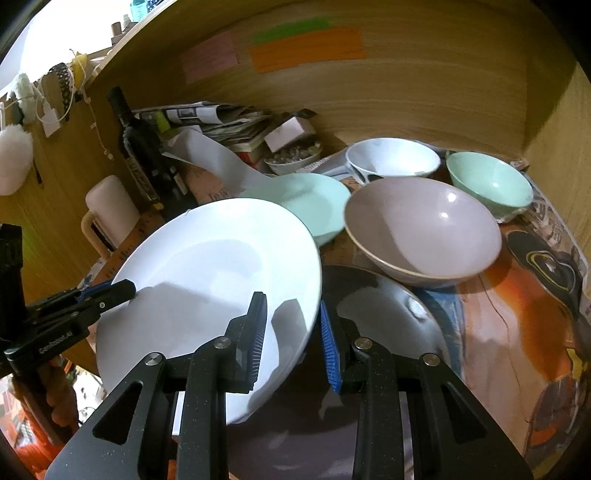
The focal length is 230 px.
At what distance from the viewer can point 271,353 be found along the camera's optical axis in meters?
0.108

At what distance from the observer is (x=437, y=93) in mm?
255

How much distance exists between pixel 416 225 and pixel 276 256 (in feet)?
0.588

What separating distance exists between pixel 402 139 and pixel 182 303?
41.7 centimetres

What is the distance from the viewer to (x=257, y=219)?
0.567 feet

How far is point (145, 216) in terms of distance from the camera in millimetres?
385

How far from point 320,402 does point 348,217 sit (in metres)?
0.153

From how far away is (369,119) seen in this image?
1.130 ft

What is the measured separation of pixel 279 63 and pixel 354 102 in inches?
6.07

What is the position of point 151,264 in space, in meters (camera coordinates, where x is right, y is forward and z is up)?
(-0.128, 0.188, -0.018)

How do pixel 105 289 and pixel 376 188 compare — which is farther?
pixel 376 188

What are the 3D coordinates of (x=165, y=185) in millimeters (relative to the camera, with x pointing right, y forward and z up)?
(-202, 334, 101)

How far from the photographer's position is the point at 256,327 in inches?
3.47

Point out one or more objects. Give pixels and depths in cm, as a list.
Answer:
- dark plate (388, 318): 16.0 cm

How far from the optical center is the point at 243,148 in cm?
36.0

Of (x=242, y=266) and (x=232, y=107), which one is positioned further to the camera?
(x=232, y=107)

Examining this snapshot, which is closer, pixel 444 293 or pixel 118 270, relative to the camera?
pixel 444 293

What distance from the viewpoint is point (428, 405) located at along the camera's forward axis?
4.6 centimetres
